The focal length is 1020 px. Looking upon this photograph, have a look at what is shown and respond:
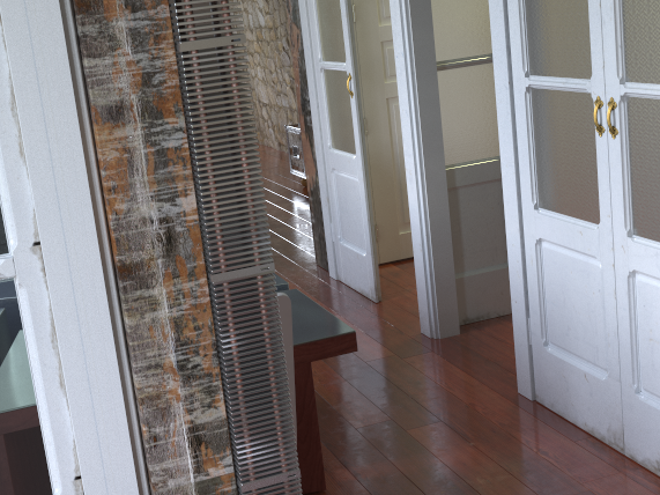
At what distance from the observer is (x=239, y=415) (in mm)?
1835

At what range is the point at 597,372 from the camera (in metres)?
3.38

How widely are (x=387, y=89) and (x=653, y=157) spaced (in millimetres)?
2777

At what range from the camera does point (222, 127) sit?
171cm

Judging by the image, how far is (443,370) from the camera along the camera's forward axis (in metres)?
4.16

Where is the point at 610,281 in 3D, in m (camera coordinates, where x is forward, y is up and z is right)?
(3.19, -0.10, 0.86)

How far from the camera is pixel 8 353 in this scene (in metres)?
1.72

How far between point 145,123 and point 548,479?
2.03 m

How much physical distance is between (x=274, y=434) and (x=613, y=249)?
5.35 ft

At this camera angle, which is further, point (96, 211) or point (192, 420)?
point (192, 420)

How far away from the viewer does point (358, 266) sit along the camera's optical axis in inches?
206

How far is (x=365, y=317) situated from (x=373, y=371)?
0.71 metres

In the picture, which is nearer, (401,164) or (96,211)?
(96,211)

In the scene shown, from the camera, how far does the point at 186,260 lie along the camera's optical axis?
1.76 meters

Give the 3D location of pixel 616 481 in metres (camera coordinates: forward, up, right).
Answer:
(3.16, -0.70, 0.86)

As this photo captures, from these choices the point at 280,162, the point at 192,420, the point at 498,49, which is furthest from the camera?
the point at 280,162

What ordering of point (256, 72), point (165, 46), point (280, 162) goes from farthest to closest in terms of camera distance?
point (256, 72) > point (280, 162) > point (165, 46)

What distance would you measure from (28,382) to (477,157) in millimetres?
3091

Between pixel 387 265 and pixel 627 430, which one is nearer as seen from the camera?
pixel 627 430

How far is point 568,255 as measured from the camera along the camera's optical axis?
3410 mm

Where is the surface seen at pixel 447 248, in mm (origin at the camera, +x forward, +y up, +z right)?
(4444, -1, 506)

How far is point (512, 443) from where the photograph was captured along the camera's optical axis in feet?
11.4

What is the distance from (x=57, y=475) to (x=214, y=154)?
0.63m
